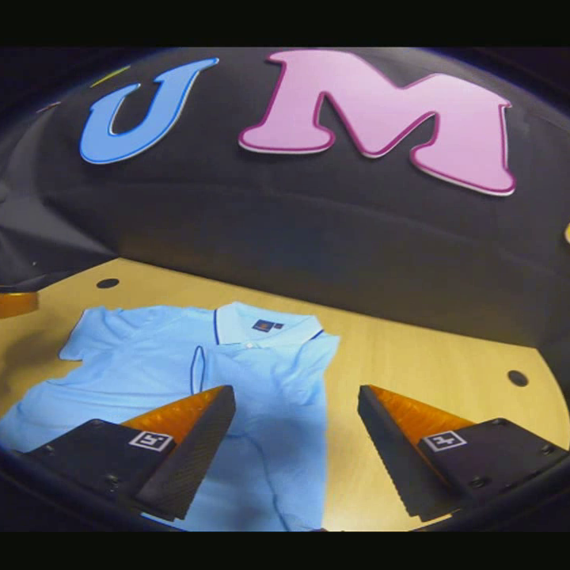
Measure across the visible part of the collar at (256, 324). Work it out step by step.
Real size: about 19.0 cm
Edges: (213, 322), (322, 329)
Size in the image = sqrt((322 - 213)^2 + (329 - 322)^2) = 109 px
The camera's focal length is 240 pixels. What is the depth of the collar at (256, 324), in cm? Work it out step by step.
Depth = focal length * real size / size in the image = 240 * 19.0 / 109 = 41.8 cm
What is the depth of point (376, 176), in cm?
26.3
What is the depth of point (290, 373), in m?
0.327
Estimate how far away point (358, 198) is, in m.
0.298
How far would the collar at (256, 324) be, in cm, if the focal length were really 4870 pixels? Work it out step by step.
Depth = focal length * real size / size in the image = 4870 * 19.0 / 109 = 848.9 cm
